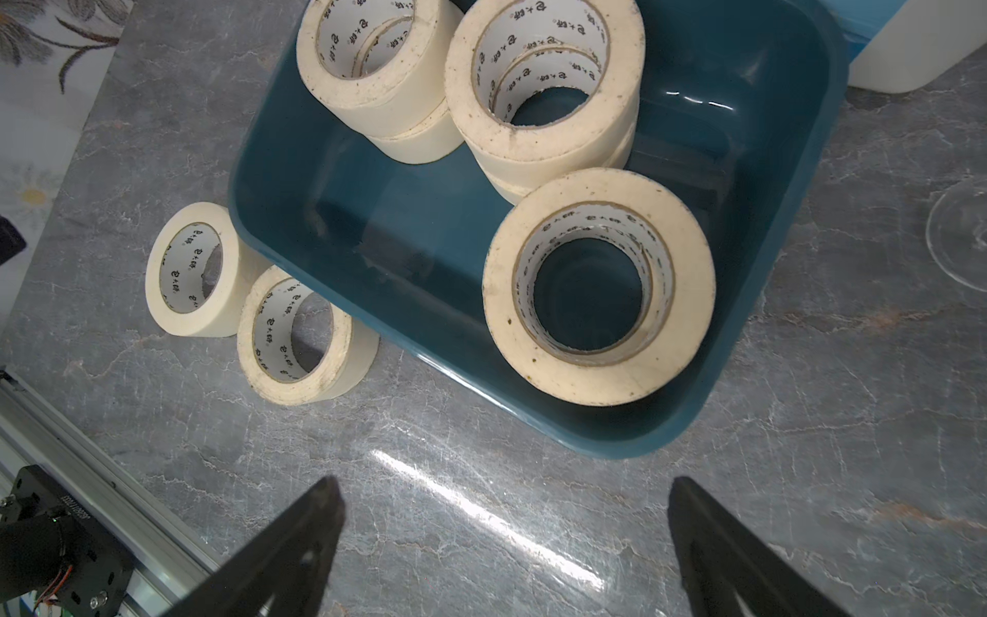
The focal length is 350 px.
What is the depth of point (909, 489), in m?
0.190
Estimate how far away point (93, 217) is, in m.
0.442
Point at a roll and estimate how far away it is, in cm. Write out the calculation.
Pixel: (615, 206)
Edge pixels: (504, 356), (694, 218)
Apparent span = √((694 − 504)² + (356 − 218)²) = 235 px
Actual span ≈ 11.4 cm
Depth = focal length × actual span / apparent span = 350 × 11.4 / 235 = 17.0 cm
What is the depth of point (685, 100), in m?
0.245
